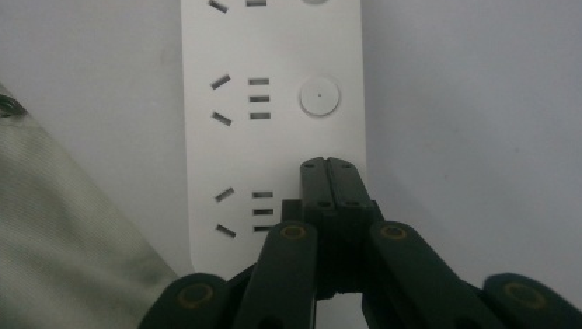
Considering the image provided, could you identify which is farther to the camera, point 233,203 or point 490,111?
point 490,111

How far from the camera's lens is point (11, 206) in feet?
0.548

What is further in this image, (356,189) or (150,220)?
(150,220)

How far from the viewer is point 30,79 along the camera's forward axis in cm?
14.5

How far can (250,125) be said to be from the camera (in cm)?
11.3

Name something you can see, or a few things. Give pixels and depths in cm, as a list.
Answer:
- strip [272,122]: 11.3 cm

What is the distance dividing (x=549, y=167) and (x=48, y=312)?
0.274 meters

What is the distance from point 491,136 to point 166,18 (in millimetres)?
163

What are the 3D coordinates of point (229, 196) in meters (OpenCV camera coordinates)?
(-0.023, 0.012, 0.114)

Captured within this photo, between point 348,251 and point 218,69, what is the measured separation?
8.0 centimetres

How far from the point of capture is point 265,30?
112mm

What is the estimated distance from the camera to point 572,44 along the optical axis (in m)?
0.141

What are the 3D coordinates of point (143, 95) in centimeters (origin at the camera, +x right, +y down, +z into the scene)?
(-7.0, -3.3, 14.4)

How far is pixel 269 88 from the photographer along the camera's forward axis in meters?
0.113

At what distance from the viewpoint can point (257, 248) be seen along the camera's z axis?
0.379ft

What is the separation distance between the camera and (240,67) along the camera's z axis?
113 mm

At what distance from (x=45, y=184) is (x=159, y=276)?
0.082 metres

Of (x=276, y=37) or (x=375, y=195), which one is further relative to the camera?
(x=375, y=195)
